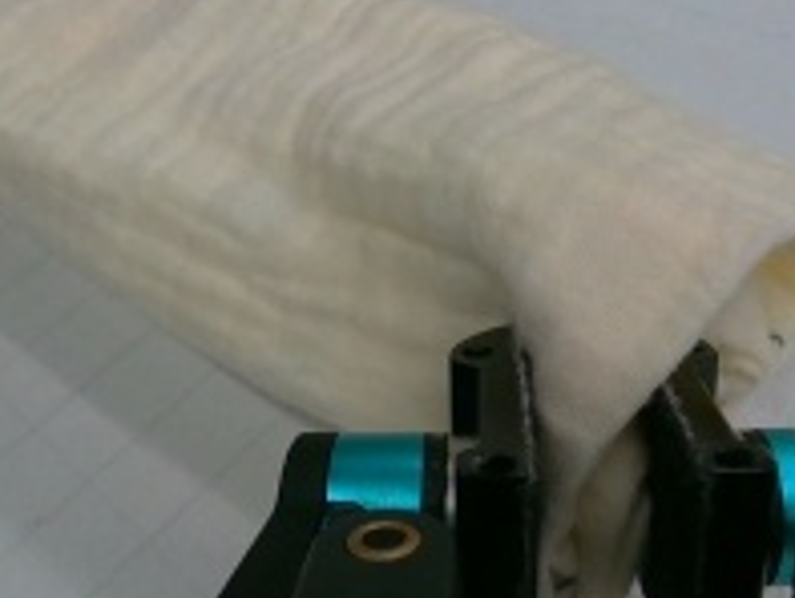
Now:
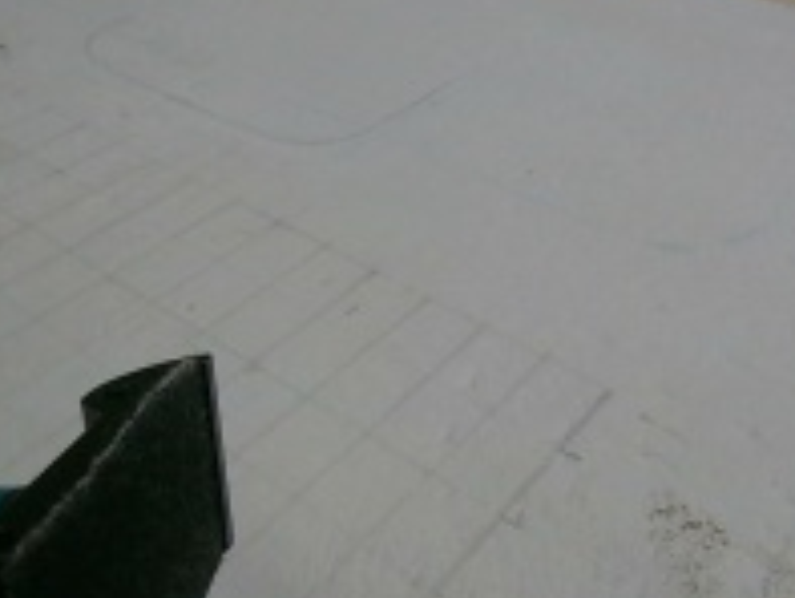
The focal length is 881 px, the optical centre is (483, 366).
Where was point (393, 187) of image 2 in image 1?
[517, 11]
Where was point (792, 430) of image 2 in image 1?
out of view
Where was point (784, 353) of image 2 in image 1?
out of view
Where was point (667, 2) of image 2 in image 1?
out of view
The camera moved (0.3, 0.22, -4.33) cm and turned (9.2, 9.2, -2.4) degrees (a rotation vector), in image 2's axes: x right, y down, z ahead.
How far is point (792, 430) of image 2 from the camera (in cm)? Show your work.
Match in image 1: out of view, so can't triangulate
Estimated depth ≈ 21.4 cm
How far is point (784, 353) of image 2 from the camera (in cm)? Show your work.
Match in image 1: out of view, so can't triangulate
Estimated depth ≈ 23.4 cm
